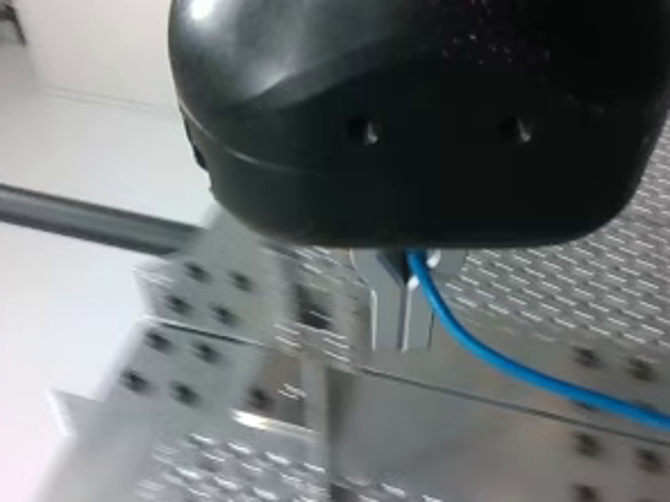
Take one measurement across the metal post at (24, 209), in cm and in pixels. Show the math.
True size ≈ 2.8 cm
Edge pixels: (21, 226), (28, 190)
Size in the image = √((28 − 21)² + (226 − 190)²) = 37 px
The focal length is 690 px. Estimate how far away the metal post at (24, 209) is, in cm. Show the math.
Distance from the camera = focal length × true size ÷ size in the image = 690 × 2.8 ÷ 37 = 52.2 cm
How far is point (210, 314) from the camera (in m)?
0.419
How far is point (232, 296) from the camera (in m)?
0.431
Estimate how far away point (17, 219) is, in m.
0.536
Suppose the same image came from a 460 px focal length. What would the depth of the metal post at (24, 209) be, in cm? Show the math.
Distance from the camera = focal length × true size ÷ size in the image = 460 × 2.8 ÷ 37 = 34.8 cm
